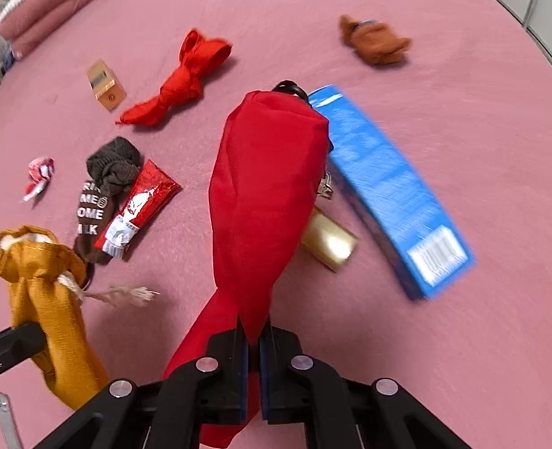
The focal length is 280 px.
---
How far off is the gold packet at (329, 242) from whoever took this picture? About 19.6 cm from the camera.
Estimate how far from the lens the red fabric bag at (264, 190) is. That's 8.8 cm.
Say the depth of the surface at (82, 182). 29.5 cm from the camera.
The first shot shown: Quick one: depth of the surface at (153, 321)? I'd say 22.5 cm.
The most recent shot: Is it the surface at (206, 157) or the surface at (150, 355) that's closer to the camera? The surface at (150, 355) is nearer.
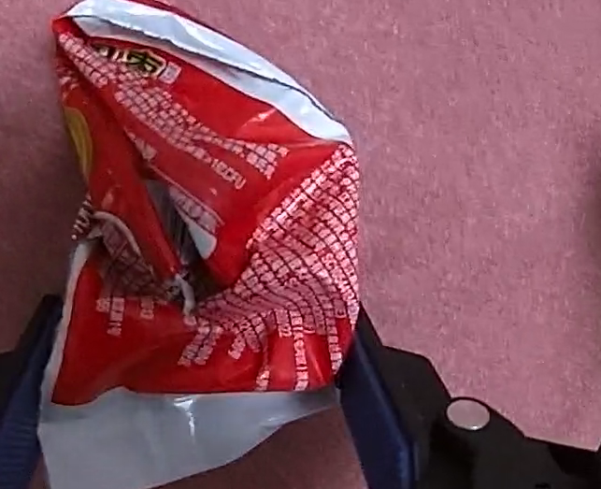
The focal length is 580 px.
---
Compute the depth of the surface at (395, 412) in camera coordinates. I'd say 8.6 cm.
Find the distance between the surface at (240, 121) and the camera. 8.4 cm.
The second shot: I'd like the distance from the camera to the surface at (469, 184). I'd say 12.7 cm.
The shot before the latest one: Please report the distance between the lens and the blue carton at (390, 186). About 17.5 cm from the camera.
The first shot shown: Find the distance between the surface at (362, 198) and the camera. About 17.9 cm from the camera.
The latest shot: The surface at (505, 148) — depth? 13.1 cm or so.
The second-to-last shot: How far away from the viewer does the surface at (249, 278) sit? About 9.0 cm from the camera.
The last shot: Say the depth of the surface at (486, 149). Estimated at 12.9 cm.
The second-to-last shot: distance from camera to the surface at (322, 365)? Roughly 7.6 cm.
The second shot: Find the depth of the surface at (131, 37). Its depth is about 8.6 cm.
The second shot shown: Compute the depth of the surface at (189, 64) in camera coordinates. Depth: 8.5 cm.
